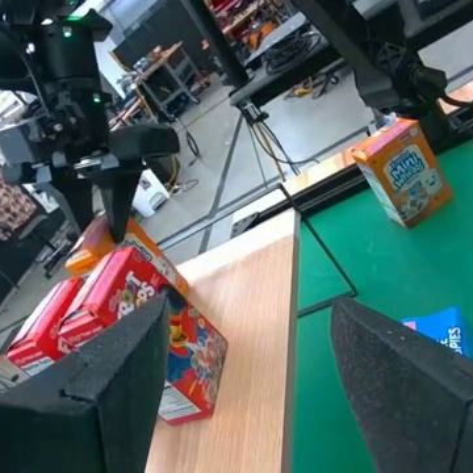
how far left-right is the red cereal box @ 38,348 relative to the hand
Answer:
Left: 14 centimeters
Gripper-to-blue carton @ 443,326 alignment offset, please.
Answer:
Right: 14 centimeters, down: 9 centimeters
how far in front of the tool tip is the red cereal box @ 38,348, along the approach
Answer:
16 centimeters
If I'm looking through this camera, how far away is the blue carton @ 443,326?
Answer:
27 centimeters
Please tell me how far I should go up or down in the gripper frame to center on the red cereal box @ 38,348.
Answer:
Down: 12 centimeters
